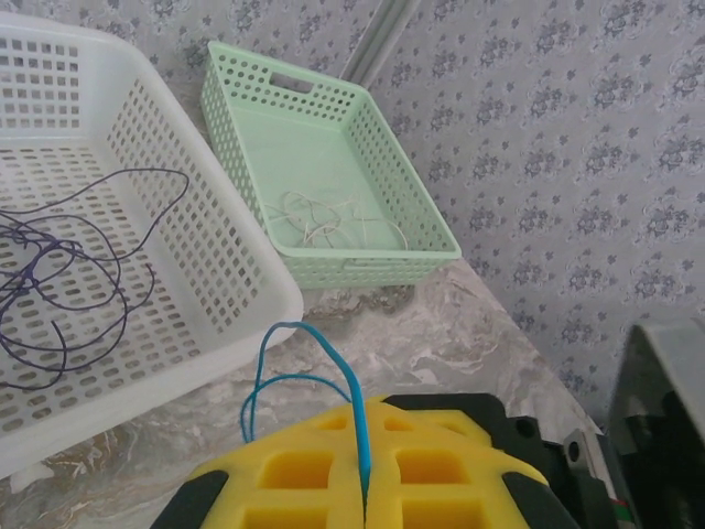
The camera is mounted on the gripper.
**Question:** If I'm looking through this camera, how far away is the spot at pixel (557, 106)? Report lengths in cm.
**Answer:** 61.4 cm

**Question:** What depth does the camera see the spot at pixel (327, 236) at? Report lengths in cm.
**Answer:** 54.8 cm

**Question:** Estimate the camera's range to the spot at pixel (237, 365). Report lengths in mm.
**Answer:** 275 mm

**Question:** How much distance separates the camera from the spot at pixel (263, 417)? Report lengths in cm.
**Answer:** 37.0 cm

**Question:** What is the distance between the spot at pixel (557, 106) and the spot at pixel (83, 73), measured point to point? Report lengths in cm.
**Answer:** 58.7 cm

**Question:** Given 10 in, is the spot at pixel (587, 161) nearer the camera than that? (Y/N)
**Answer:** N

